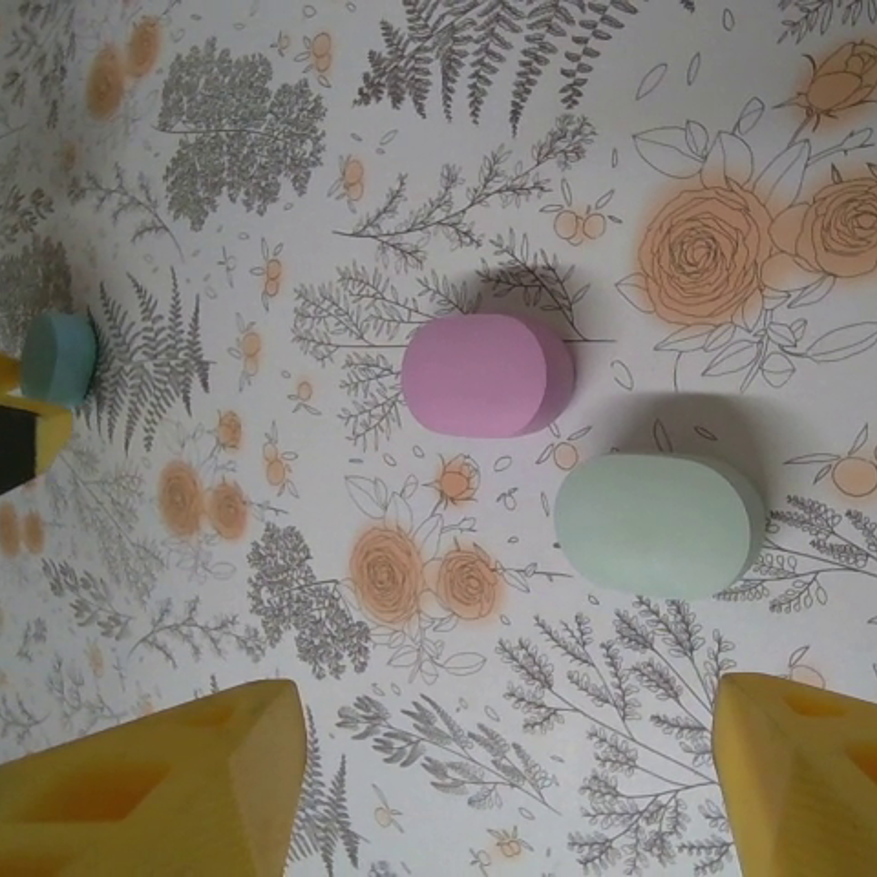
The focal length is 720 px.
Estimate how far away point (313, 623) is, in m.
0.317
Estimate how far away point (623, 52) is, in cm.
22.4
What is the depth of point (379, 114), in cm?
28.3
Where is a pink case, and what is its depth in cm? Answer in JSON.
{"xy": [485, 375], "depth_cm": 22.9}
